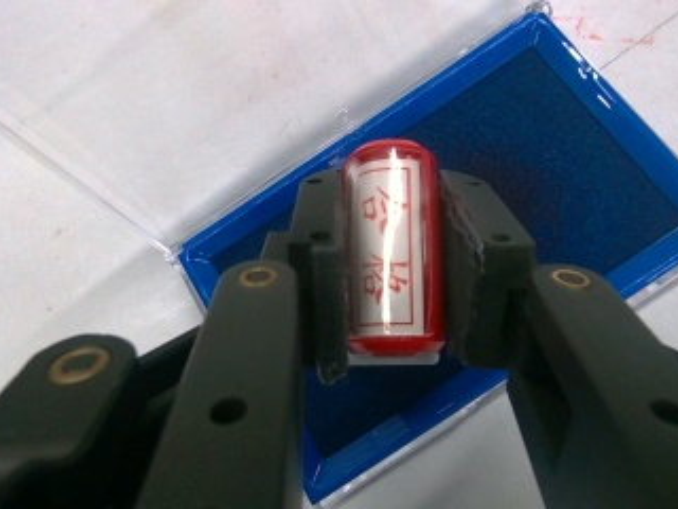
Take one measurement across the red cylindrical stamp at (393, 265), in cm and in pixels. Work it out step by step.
Actual size ≈ 4.9 cm
Opposite edges: (389, 140), (397, 354)
Apparent size = √((397 − 389)² + (354 − 140)²) = 214 px
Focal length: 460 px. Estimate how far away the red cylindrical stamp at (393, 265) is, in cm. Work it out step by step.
Distance from the camera = focal length × actual size / apparent size = 460 × 4.9 / 214 = 10.5 cm
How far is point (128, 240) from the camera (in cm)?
16.2
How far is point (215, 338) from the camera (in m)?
0.065
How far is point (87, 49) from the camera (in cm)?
18.1
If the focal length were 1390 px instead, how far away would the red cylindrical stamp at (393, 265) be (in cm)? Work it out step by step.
Distance from the camera = focal length × actual size / apparent size = 1390 × 4.9 / 214 = 31.8 cm
